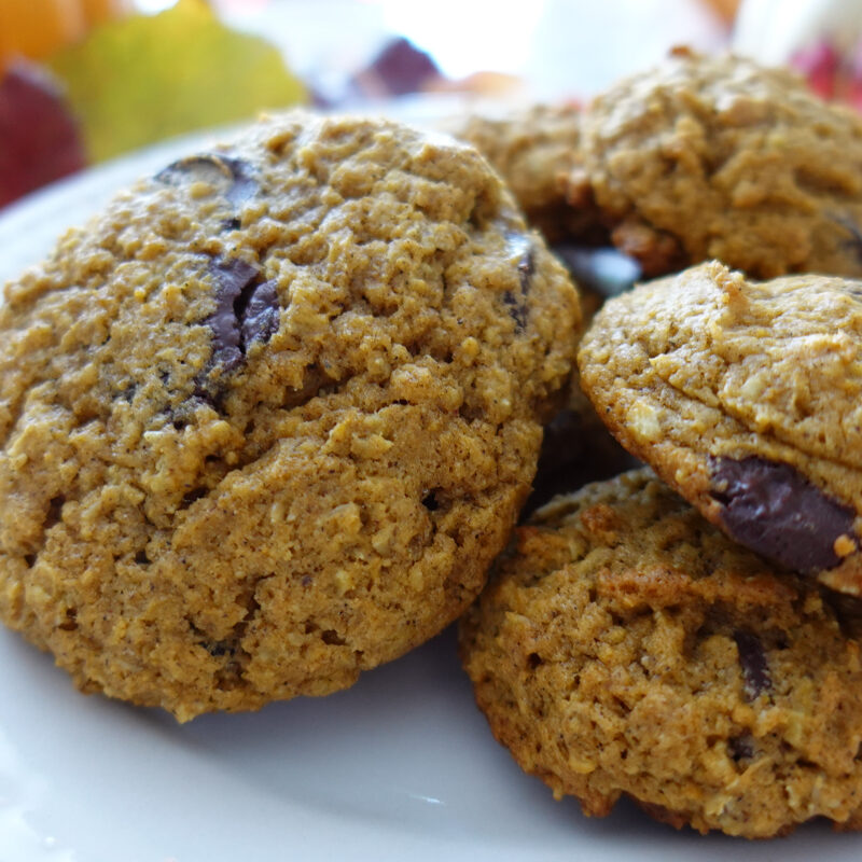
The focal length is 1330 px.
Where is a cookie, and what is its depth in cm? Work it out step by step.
Pixel: (533, 161)
Opposite edges: (480, 113), (585, 231)
Size in pixels = √((585 - 480)² + (231 - 113)²) = 158 px
Real size ≈ 2.6 cm
Depth = focal length · real size / size in pixels = 1330 · 2.6 / 158 = 21.9 cm
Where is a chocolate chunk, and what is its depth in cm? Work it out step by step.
Pixel: (779, 513)
Opposite edges: (710, 469), (839, 557)
Size in pixels = √((839 - 710)² + (557 - 469)²) = 156 px
Real size ≈ 1.8 cm
Depth = focal length · real size / size in pixels = 1330 · 1.8 / 156 = 15.3 cm
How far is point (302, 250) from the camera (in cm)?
17.1
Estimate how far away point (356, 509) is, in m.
0.160
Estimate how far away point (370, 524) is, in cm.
16.1
